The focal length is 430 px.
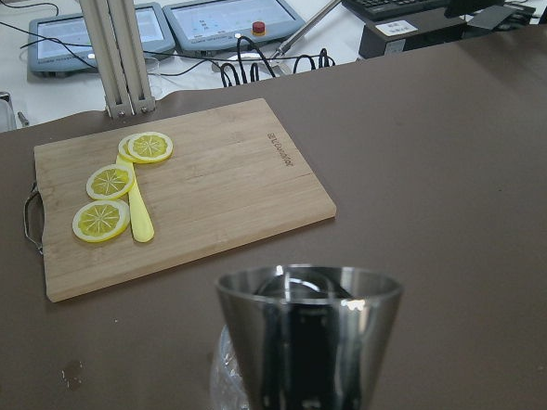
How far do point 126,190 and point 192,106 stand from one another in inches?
8.26

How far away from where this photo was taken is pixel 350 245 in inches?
19.87

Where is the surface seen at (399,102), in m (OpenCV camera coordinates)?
(0.202, -0.164, 0.693)

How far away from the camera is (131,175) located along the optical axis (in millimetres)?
522

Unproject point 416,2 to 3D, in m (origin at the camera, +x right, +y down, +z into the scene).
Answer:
(0.370, -0.525, 1.117)

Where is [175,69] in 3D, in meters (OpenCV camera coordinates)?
(-0.207, -0.286, 0.902)

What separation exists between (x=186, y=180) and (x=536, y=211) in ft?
1.46

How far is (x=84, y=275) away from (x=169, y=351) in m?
0.12

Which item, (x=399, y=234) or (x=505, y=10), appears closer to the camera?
(x=399, y=234)

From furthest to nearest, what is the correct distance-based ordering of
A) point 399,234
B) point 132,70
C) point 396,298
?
1. point 132,70
2. point 399,234
3. point 396,298

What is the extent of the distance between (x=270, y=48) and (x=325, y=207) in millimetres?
563

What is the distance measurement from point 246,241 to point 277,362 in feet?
0.99

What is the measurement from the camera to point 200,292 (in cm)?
45.5

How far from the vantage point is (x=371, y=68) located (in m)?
0.76

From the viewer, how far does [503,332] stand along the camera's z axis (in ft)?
1.45

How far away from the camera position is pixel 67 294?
43.7 centimetres

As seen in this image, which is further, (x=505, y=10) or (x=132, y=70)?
(x=505, y=10)

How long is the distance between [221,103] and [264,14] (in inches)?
18.70

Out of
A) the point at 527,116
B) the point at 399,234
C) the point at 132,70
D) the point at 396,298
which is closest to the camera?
the point at 396,298

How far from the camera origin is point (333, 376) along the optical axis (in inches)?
8.03

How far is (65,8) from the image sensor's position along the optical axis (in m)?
1.07

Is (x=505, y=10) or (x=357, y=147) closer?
(x=357, y=147)

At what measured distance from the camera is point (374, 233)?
51.7 centimetres
